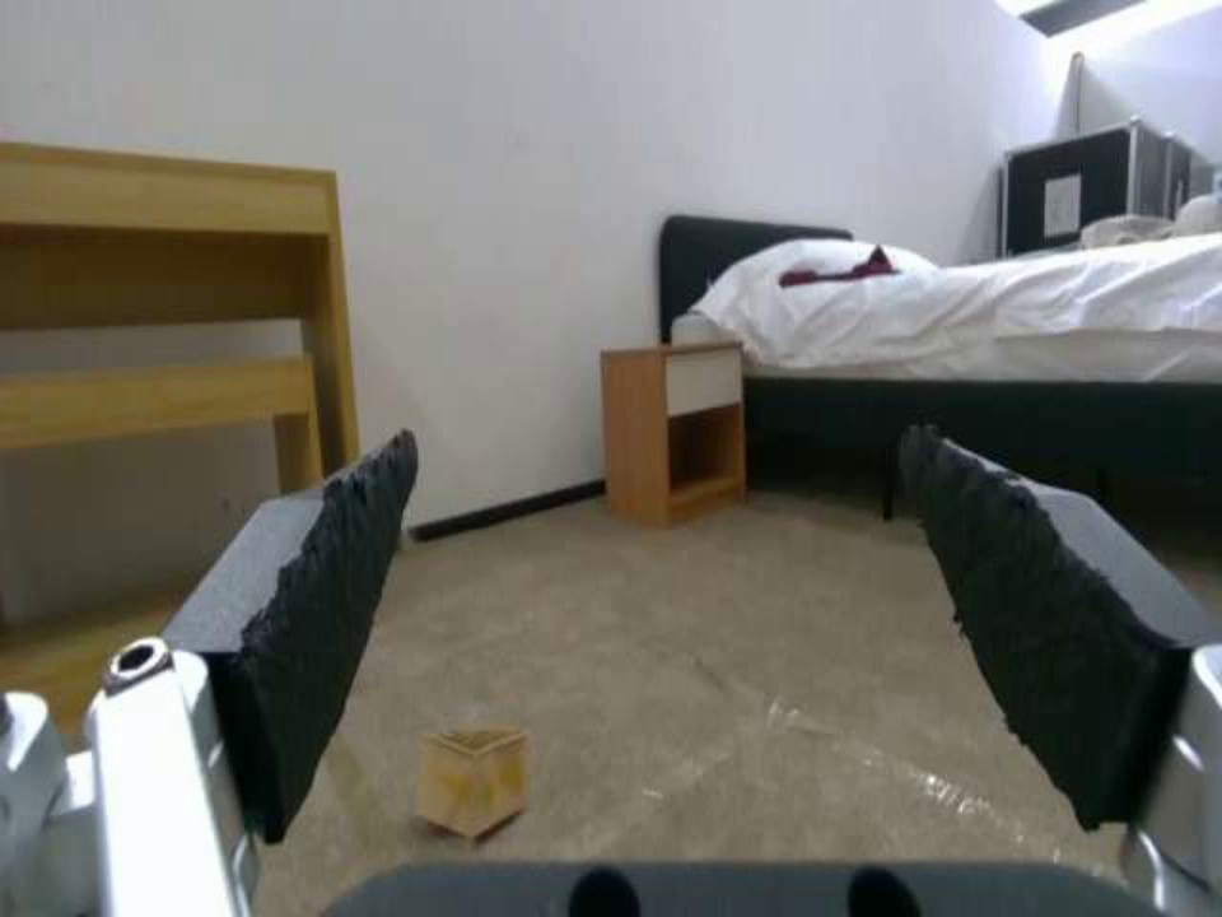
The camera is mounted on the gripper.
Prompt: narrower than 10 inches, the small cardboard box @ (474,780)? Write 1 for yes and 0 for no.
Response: 1

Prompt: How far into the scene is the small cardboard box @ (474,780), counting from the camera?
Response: About 81.1 centimetres from the camera.

